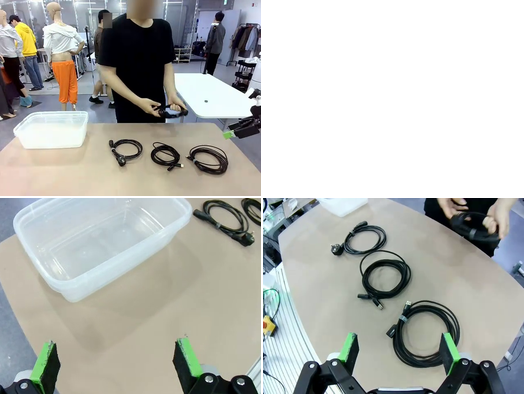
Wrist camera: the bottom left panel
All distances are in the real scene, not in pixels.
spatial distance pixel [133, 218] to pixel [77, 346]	13 inches
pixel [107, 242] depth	19 inches
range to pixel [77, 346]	15 inches
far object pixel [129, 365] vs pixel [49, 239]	pixel [49, 239]
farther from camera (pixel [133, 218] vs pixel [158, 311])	pixel [133, 218]
